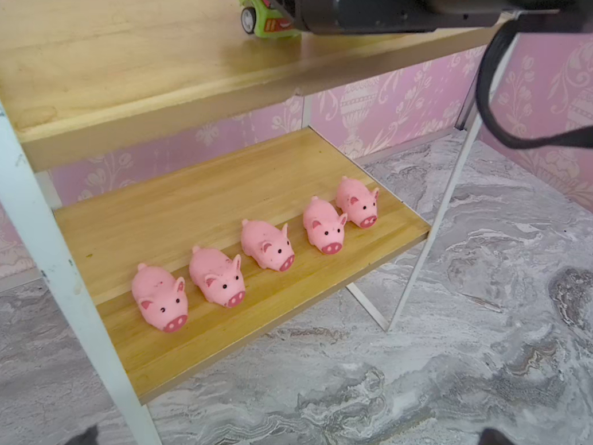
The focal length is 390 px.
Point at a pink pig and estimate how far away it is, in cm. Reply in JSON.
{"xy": [159, 295], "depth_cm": 26.2}
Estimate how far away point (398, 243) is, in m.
0.348
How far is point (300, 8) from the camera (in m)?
0.115
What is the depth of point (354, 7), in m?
0.107
